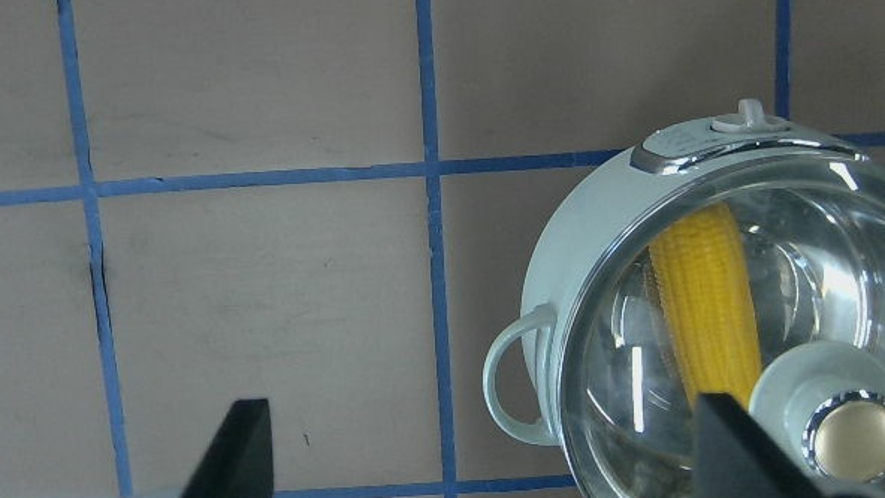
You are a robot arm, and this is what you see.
Query: How far does the TCP still need to travel forward to reach the level of the corn at (704,298)?
Result: 23.1 cm
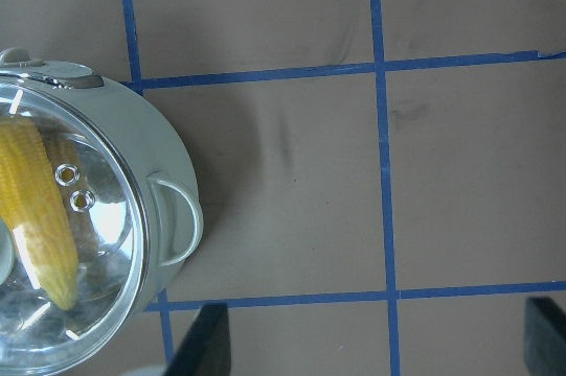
Query: How far does the TCP still need to travel forward to reach the level of the pot at (173,184)?
Result: 21.0 cm
